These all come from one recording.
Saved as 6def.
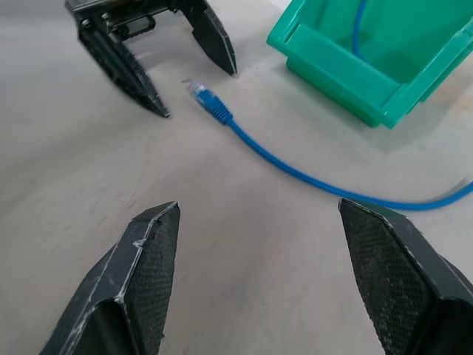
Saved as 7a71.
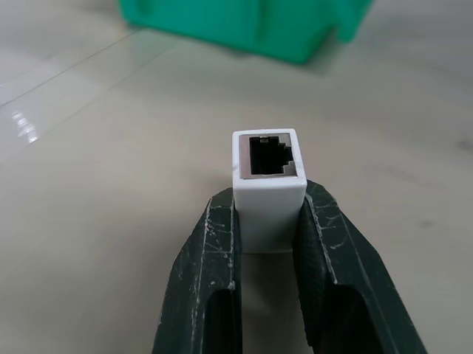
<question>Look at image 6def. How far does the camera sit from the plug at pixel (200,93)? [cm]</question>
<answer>About 21.3 centimetres.</answer>
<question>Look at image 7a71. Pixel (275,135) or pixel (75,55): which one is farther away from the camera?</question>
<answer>Pixel (75,55).</answer>
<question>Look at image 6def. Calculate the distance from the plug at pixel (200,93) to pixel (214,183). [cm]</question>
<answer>About 7.8 centimetres.</answer>
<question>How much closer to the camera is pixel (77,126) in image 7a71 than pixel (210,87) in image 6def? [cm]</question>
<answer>7.6 centimetres.</answer>
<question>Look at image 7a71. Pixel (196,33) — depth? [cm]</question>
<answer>About 18.7 centimetres.</answer>
